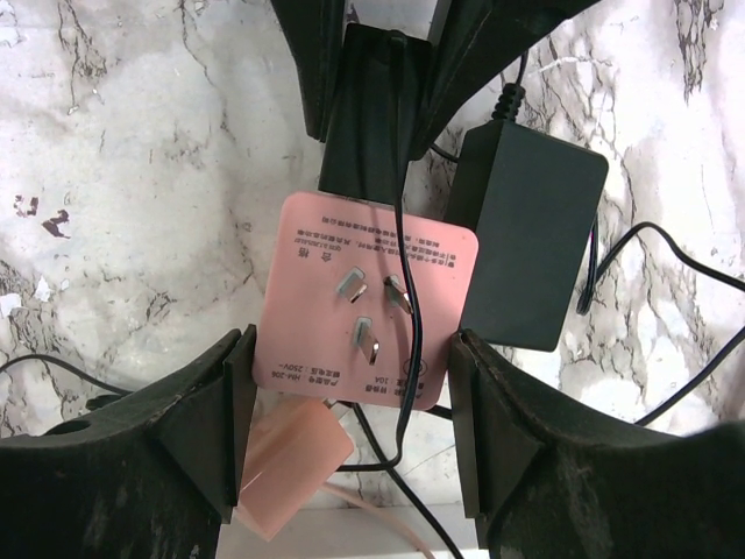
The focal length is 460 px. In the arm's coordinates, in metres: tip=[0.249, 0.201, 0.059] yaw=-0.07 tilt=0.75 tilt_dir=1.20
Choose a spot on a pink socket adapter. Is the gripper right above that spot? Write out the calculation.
Pink socket adapter: pixel (334, 328)
Going straight down, the gripper lands at: (358, 342)
Offset right in the image ~ -0.010 m
Offset up in the image ~ 0.007 m
Image right, in the arm's axes = (cos(yaw), sin(yaw)) = (cos(-0.07), sin(-0.07)) = (0.998, -0.070)
Image up, in the arm's axes = (-sin(yaw), cos(yaw)) = (0.070, 0.998)
Move = offset right * image right + offset up * image up = -0.010 * (0.998, -0.070) + 0.007 * (0.070, 0.998) = (-0.009, 0.008) m
Goal = tip + move = (0.249, 0.201) + (-0.009, 0.008) = (0.240, 0.209) m
Length of the move = sqrt((-0.009)**2 + 0.008**2) = 0.012 m
Lined up (within 0.02 m)? 0.012 < 0.02, so yes
